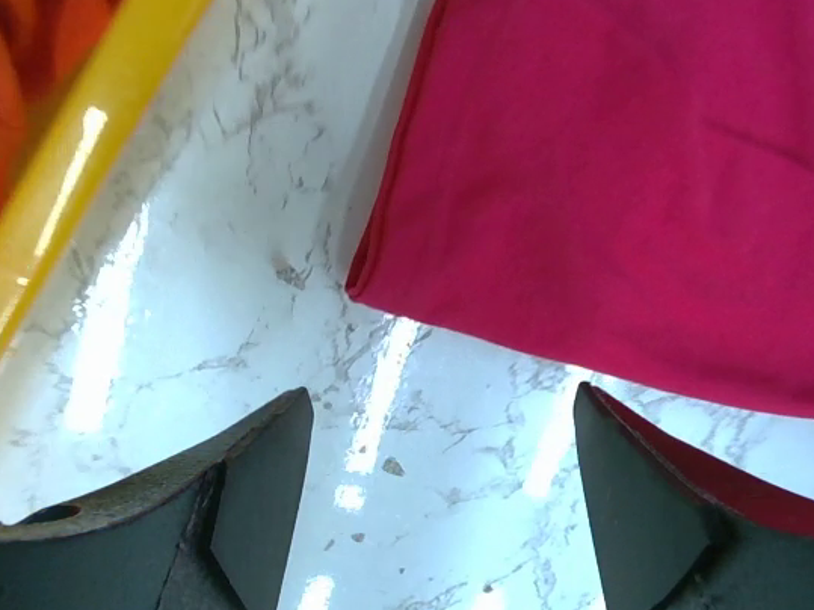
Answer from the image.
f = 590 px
To shove the crimson cloth near column 651, row 183 toward the middle of the image, which side of it do you press on, left or right? right
Rotating the image by a full turn, which half holds the crimson cloth near column 651, row 183, right or left? right
